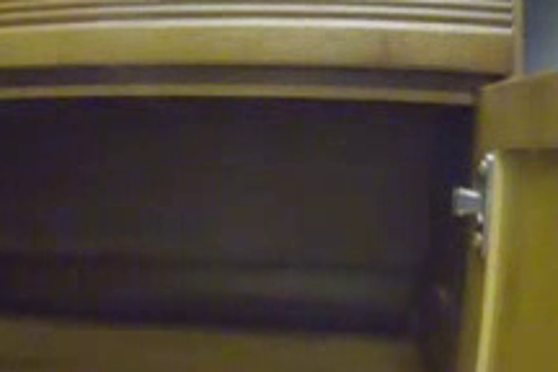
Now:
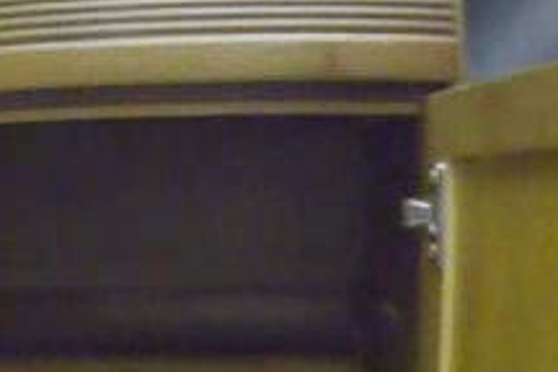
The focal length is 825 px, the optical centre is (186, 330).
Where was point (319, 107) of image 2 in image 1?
[376, 93]
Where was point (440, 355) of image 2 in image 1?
[479, 344]
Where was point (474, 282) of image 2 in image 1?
[513, 275]
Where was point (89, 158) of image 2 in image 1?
[162, 133]
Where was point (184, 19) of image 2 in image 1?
[247, 3]
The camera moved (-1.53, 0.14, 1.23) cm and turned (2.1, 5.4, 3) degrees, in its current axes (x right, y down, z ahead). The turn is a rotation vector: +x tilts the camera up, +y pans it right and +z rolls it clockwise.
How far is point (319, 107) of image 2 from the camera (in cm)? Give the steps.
Same point in image 1: (376, 93)
Lens distortion: too large to triangulate
Depth ≈ 40.2 cm
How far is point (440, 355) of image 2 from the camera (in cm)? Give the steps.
Same point in image 1: (479, 344)
Lens distortion: too large to triangulate
Depth ≈ 39.0 cm
